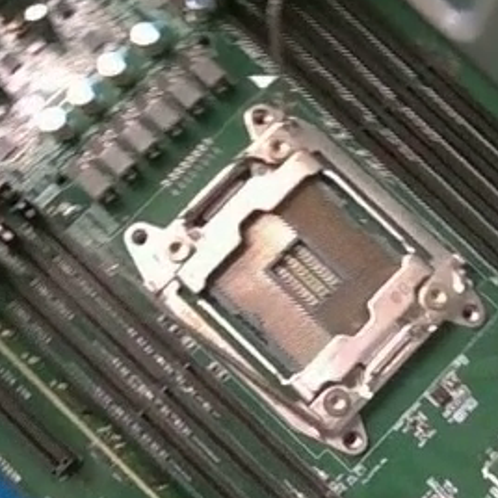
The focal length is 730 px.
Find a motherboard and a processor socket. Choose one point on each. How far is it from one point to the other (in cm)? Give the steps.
Motherboard: pixel (177, 283), depth ≈ 23.6 cm
Processor socket: pixel (294, 268), depth ≈ 23.7 cm
Gap across the image ≈ 3.8 cm
Depth gap = 23.7 − 23.6 = 0.1 cm
Distance = √(gap across the image² + depth gap²) = √(3.8² + 0.1²) = 3.8 cm
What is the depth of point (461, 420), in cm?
23.6
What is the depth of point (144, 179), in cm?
24.0
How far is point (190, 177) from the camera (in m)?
0.241
